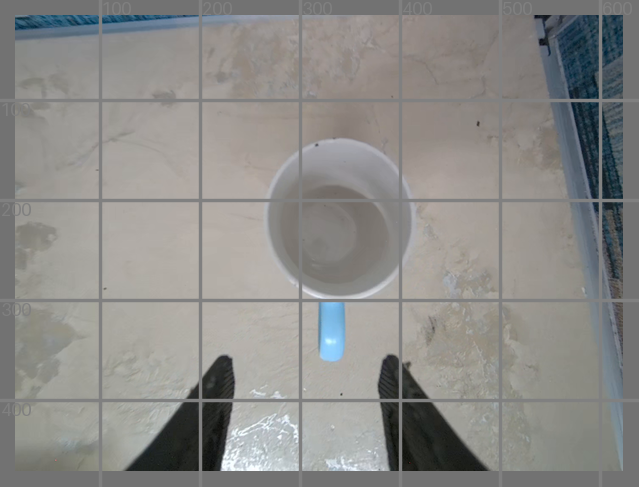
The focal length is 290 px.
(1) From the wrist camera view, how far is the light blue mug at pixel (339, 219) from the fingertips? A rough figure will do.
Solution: 7 inches from the fingertips.
